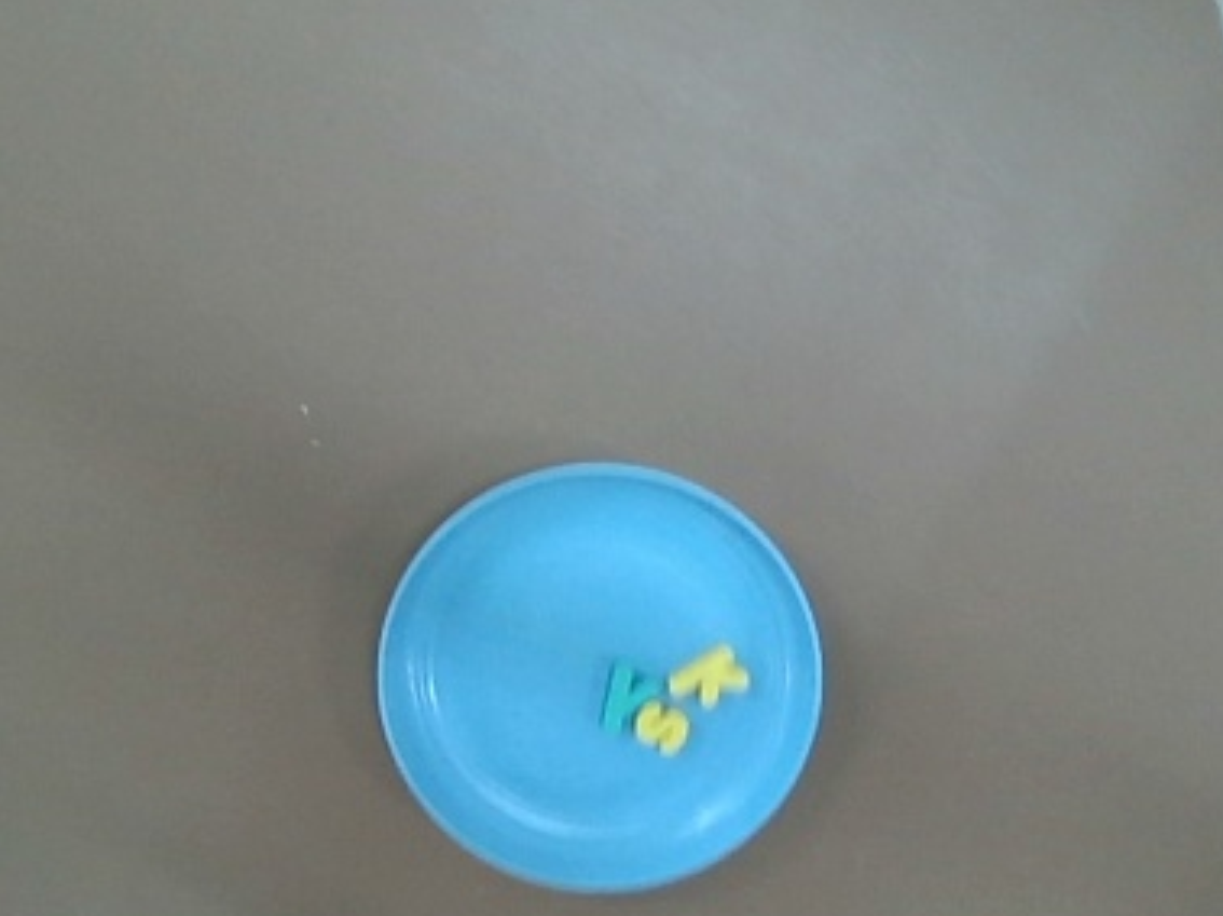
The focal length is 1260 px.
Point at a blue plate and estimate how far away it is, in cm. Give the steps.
Location: (603, 645)
Opposite edges: (380, 679), (820, 679)
Size in the image = 820 - 380 = 440 px
True size ≈ 19.8 cm
Distance = focal length · true size / size in the image = 1260 · 19.8 / 440 = 56.7 cm
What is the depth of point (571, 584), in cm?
57.5
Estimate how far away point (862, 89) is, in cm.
53.5
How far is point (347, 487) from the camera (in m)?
0.573
